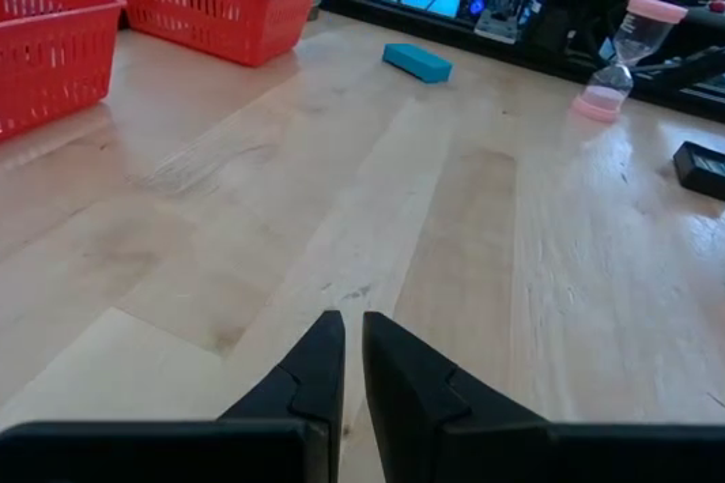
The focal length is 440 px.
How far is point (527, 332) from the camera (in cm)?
18.2
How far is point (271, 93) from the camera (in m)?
0.33
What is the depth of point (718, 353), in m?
0.19
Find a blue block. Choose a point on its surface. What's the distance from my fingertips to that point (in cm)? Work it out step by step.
Where the fingertips would meet: pixel (351, 326), depth ≈ 11.0 cm
Blue block: pixel (408, 56), depth ≈ 41.8 cm
Ahead = object depth - fingertip depth = 41.8 - 11.0 = 30.8 cm
Right of the fingertips ≈ 8.3 cm
Down from the fingertips ≈ -20.3 cm
Distance = √(ahead² + right² + down²) = √(30.8² + 8.3² + (-20.3)²) = 37.8 cm
